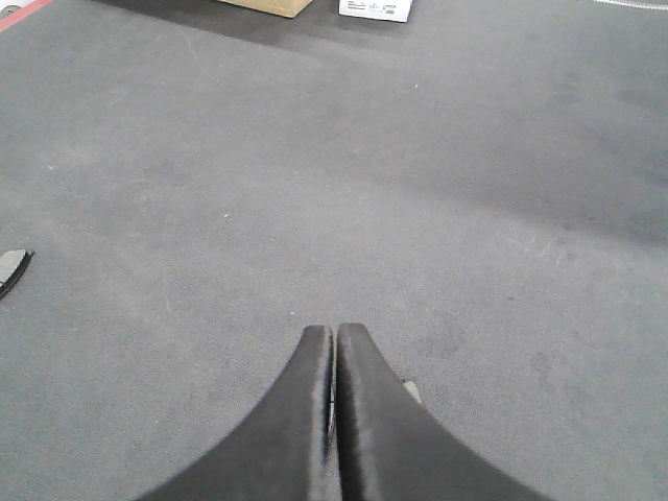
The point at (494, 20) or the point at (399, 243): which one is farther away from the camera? The point at (494, 20).
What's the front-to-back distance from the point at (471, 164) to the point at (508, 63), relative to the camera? 189 mm.
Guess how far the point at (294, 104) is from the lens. 853 mm.
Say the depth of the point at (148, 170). 741 mm.
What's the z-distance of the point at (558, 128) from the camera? 815 mm.
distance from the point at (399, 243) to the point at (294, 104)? 334 mm.
